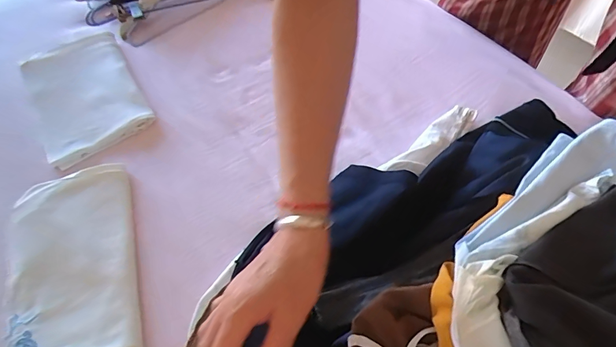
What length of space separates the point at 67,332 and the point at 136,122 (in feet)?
0.939

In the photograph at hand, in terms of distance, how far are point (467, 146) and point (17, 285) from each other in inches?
21.60

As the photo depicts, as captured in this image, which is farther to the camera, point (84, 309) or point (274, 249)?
point (84, 309)

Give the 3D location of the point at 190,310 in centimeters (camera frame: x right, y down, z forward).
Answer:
(-12.5, 14.6, 40.6)

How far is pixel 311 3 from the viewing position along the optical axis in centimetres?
30.7

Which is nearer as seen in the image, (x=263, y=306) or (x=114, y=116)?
(x=263, y=306)

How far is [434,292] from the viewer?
1.075 feet

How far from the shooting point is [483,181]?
424 mm

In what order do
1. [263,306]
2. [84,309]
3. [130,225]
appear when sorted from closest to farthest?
[263,306] < [84,309] < [130,225]

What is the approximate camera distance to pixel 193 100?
1.952ft

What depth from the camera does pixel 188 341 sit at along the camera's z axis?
390 millimetres

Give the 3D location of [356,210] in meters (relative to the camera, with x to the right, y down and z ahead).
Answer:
(0.051, 0.039, 0.398)

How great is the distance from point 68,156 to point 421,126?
49.4 cm

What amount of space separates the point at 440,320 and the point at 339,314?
9.9 centimetres

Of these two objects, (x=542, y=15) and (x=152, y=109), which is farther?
(x=542, y=15)

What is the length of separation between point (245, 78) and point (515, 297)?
1.611 feet

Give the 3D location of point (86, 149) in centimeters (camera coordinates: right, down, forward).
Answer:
(-31.8, -3.4, 54.4)

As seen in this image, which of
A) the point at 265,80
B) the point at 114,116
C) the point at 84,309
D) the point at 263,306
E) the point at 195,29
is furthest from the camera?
the point at 195,29

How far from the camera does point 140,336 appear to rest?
39.2 cm

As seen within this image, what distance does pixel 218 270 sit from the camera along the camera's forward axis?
43.2 centimetres

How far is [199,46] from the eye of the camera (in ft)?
2.183

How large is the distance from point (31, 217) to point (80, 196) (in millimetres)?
56

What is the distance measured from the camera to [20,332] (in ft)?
1.329
